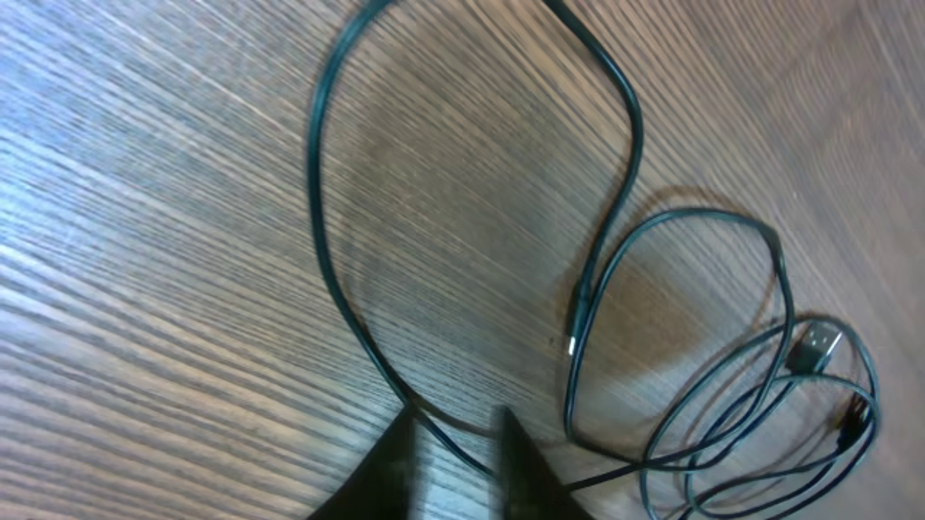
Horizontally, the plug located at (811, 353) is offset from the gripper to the right.
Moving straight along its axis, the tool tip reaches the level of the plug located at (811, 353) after 5 inches.
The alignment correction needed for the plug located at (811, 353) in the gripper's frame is 7 inches right and 3 inches down.
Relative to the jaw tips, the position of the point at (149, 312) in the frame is higher.
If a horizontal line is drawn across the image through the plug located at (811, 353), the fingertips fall below it.
